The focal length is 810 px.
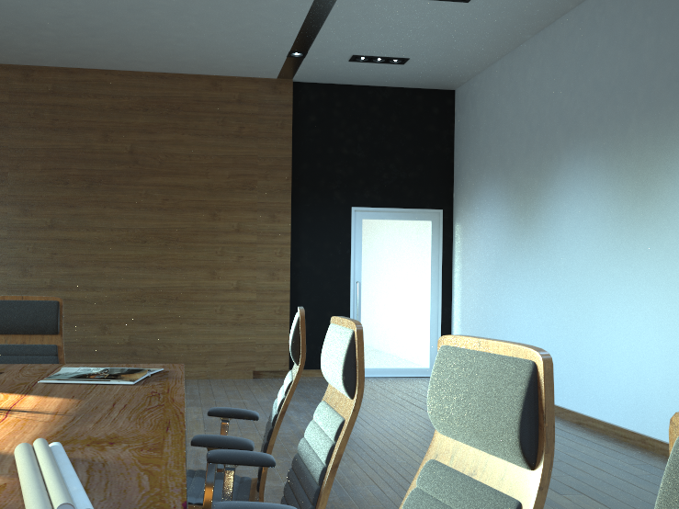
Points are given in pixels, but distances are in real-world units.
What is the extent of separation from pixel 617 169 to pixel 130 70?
587cm

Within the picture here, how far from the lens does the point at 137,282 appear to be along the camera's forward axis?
9.73 metres

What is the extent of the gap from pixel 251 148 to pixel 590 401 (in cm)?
514

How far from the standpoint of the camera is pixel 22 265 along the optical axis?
9484 mm

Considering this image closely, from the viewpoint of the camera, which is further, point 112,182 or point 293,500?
point 112,182

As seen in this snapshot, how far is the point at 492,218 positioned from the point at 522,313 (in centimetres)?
134

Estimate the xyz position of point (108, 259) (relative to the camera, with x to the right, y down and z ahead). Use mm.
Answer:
(-2764, 61, 9675)

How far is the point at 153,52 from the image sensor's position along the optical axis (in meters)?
9.02

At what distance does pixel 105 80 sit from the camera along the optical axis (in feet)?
31.9

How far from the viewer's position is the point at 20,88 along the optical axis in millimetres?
9544

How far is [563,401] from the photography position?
24.5 feet

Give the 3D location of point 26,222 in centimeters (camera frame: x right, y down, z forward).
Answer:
(-370, -37, 951)

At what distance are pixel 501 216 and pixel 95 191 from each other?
475 centimetres

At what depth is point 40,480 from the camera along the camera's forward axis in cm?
152

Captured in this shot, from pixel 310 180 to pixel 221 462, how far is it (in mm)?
7941

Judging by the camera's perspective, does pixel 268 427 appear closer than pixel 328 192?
Yes

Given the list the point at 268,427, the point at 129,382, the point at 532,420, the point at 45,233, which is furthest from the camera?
the point at 45,233

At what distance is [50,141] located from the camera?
9592 millimetres

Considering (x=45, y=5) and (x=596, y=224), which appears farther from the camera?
(x=45, y=5)

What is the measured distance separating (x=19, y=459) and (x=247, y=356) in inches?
327

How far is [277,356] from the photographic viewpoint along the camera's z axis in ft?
32.9

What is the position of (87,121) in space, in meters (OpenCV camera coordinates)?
(-3.00, -1.58, 9.68)

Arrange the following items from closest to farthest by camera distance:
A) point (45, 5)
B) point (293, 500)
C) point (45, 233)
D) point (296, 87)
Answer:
1. point (293, 500)
2. point (45, 5)
3. point (45, 233)
4. point (296, 87)
